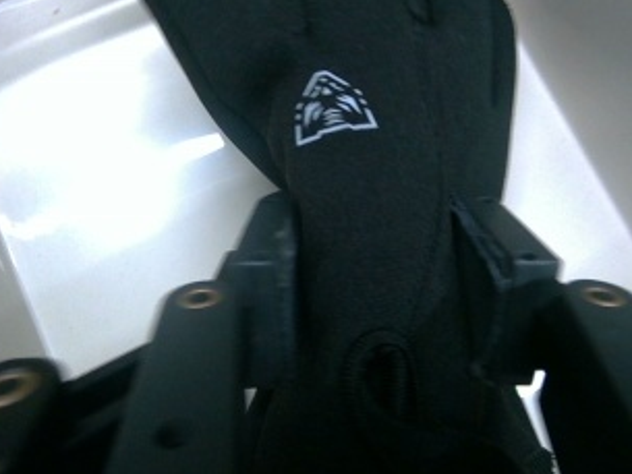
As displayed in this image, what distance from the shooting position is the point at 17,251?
0.446ft

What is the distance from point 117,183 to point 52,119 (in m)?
0.029

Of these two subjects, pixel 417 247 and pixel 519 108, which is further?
pixel 519 108

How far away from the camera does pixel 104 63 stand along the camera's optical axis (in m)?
0.144

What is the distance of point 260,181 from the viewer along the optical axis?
0.138m

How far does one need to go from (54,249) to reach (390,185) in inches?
4.04

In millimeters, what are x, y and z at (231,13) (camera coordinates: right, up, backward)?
(-18, 49, -99)

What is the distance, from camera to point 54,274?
134mm

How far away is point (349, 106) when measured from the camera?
9.5 cm

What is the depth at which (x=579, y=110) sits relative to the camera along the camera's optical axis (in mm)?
139

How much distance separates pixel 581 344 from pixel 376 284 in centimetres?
3.6

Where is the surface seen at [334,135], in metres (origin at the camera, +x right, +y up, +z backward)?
(0.004, 0.021, -0.094)

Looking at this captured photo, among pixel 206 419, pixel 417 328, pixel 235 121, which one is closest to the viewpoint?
pixel 206 419

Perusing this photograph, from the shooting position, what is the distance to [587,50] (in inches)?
5.21

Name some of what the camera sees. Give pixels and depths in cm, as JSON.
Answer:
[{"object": "white emblem", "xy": [334, 108], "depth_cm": 9.5}, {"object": "glove", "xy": [369, 294], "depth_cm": 8.6}]

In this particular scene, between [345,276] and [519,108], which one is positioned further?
[519,108]

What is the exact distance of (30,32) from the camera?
0.145 m

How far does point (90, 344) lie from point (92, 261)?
24 millimetres
